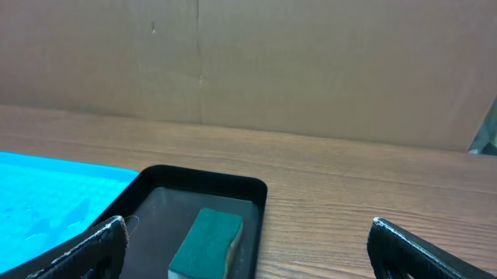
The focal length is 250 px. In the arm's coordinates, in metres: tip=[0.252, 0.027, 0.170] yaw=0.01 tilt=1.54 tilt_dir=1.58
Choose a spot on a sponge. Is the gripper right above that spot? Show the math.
Sponge: pixel (206, 242)
Going straight down, the gripper lands: below the picture
Offset right in the picture ≈ -0.035 m
Offset up in the picture ≈ 0.125 m
Picture right, in the arm's axes = (cos(yaw), sin(yaw)) = (cos(0.01), sin(0.01)) = (1.000, 0.010)
Picture up, in the arm's axes = (-sin(yaw), cos(yaw)) = (-0.010, 1.000)
Move = offset right * picture right + offset up * picture up = -0.035 * (1.000, 0.010) + 0.125 * (-0.010, 1.000) = (-0.036, 0.125) m
Target = tip + move = (0.252, 0.027) + (-0.036, 0.125) = (0.216, 0.152) m
Distance to move = sqrt((-0.036)^2 + 0.125^2) = 0.130 m
Lined up (within 0.02 m)? 0.130 >= 0.02, so no
